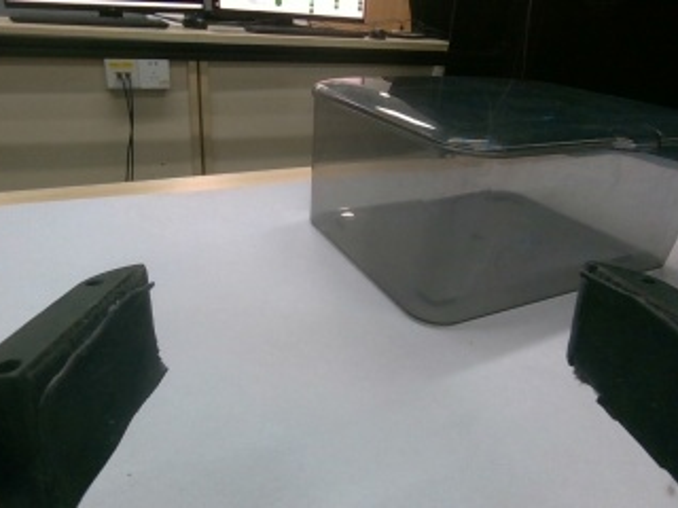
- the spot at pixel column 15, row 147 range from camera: 121.2 cm
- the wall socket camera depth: 124.8 cm
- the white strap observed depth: no white strap visible
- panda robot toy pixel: no panda robot toy visible
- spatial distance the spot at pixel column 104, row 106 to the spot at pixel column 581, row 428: 140.2 cm
